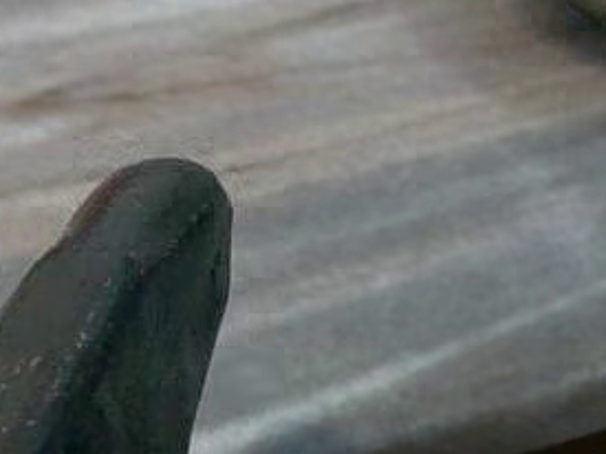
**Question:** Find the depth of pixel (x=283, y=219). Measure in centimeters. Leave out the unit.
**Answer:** 19.1

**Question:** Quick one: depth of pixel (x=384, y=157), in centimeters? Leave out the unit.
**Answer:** 20.7

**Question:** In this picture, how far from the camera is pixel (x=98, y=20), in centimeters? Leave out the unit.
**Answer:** 26.5

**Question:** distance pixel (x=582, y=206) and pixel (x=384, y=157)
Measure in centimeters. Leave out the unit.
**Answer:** 4.7

